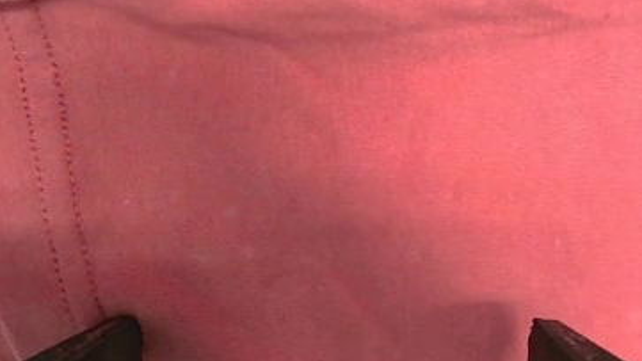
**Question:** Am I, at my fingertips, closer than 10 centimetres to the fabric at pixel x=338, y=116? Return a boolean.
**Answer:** true

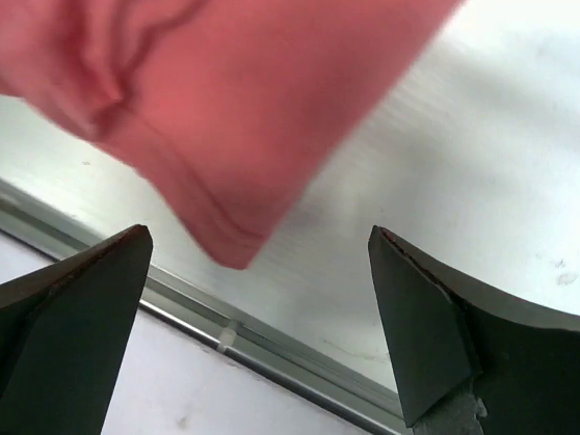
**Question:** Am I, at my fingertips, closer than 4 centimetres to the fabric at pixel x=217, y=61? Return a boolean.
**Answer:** false

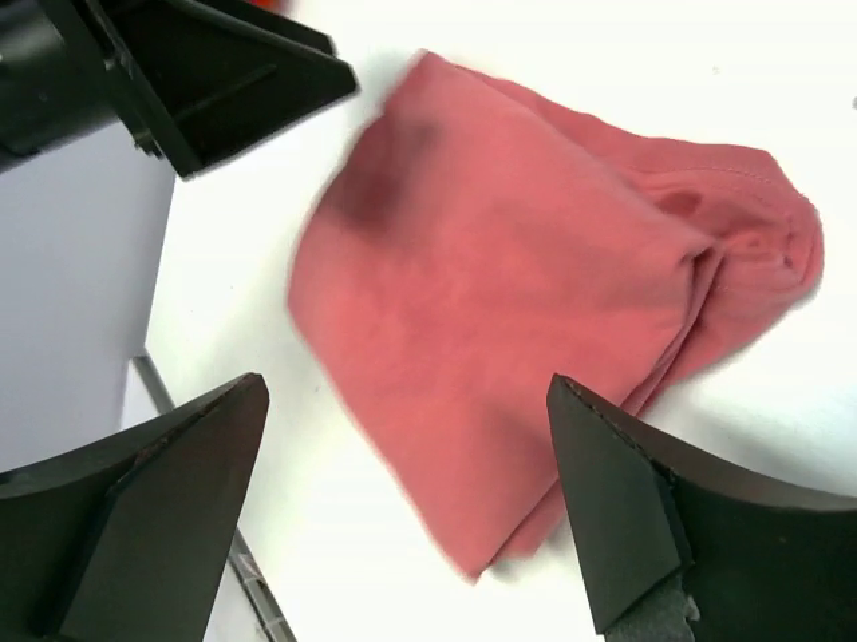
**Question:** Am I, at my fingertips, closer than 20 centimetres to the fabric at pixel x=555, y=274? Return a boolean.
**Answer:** true

